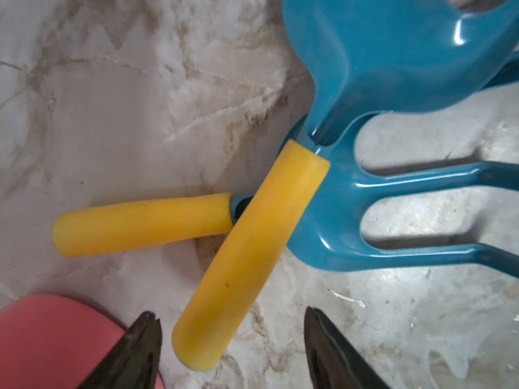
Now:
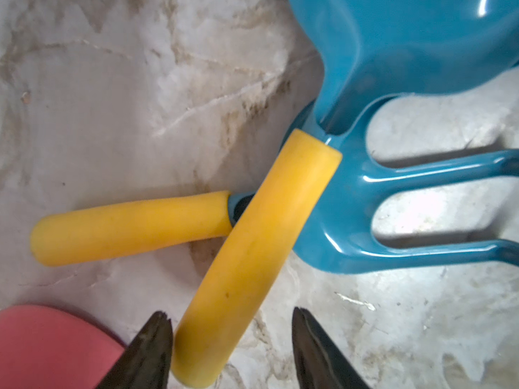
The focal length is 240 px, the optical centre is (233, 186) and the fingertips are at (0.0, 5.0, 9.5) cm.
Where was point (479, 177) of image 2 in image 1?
[458, 186]
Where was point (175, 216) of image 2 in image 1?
[182, 214]
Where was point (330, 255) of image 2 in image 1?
[323, 254]
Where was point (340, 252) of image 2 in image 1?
[332, 251]
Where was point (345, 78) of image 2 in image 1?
[335, 95]
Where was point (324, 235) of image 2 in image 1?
[318, 236]
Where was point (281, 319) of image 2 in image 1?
[278, 313]
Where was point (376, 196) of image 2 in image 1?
[364, 201]
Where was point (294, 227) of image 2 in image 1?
[288, 225]
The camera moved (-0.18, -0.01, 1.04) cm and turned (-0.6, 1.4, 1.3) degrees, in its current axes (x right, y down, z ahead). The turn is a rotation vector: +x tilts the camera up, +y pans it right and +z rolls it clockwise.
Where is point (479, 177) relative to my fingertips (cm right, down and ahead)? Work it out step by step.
Same point in image 1: (458, 186)
Lens distortion: small
Corrected for the turn = (458, 186) rotated by (0.6, -1.4, -1.3) degrees = (447, 179)
Shift in x = 447 - 479 = -32 px
Pixels from centre = 447 - 233 = 214 px
Depth = (focal length * move right - pixels from centre * move ahead) / shift = (240 * (-0.18) - 214 * 1.04) / (-32) = (-43.2 - 222.56) / (-32) = -265.76 / (-32) = 8.3 cm
Right of the camera = (x - centre x) * depth / focal length = (479 - 233) * 8.3 / 240 = 8.5 cm
Down from the camera = (y - centre y) * depth / focal length = (177 - 186) * 8.3 / 240 = -0.3 cm
From the fingertips = (right, down, depth) - fingertips = (8.5, -0.3, 8.3) - (0.0, 5.0, 9.5) = (8.5, -5.3, -1.2) cm
Between the fingers? no
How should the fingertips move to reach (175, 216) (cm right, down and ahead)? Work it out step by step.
Same point in image 1: (182, 214)
Lens distortion: small
Corrected for the turn = (182, 214) rotated by (0.6, -1.4, -1.3) degrees = (177, 213)
Shift in y = 213 - 216 = -3 px, too small to triangulate
Estimated depth ≈ 9.9 cm
Right of the camera = (x - centre x) * depth / focal length = (175 - 233) * 9.9 / 240 = -2.4 cm
Down from the camera = (y - centre y) * depth / focal length = (216 - 186) * 9.9 / 240 = 1.2 cm
From the fingertips = (right, down, depth) - fingertips = (-2.4, 1.2, 9.9) - (0.0, 5.0, 9.5) = (-2.4, -3.8, 0.4) cm
Between the fingers? no
